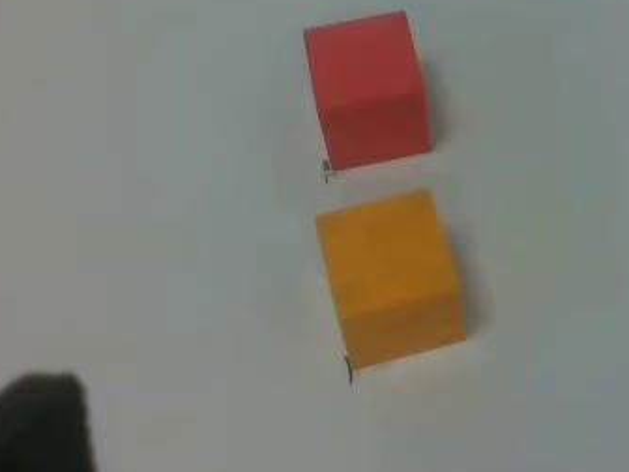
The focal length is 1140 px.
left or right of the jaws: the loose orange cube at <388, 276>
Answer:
Left.
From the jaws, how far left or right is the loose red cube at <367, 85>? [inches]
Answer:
Left: 0.8 inches.
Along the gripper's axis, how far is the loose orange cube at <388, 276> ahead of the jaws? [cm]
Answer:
~22.5 centimetres.
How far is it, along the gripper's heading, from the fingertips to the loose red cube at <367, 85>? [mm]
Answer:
~292 millimetres.
